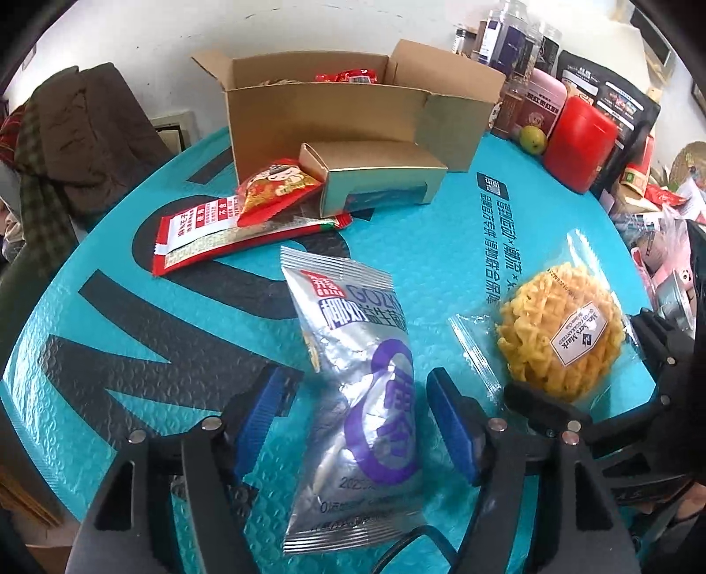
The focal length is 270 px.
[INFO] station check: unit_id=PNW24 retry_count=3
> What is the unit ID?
PNW24
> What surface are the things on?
A teal tabletop with black lettering
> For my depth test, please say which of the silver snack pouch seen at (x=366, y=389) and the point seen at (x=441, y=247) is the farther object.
the point seen at (x=441, y=247)
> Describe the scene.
Packaged snacks, including a silver packet and a waffle-like item in clear wrap, lie on a table with cardboard boxes behind them. Black gripper jaws with blue pads reach in from the bottom, and another black gripper is at the right. Bottles and other clutter are at the back right, and dark clothing hangs at the left.
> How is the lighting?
The scene is brightly lit, with glare on the shiny packaging.
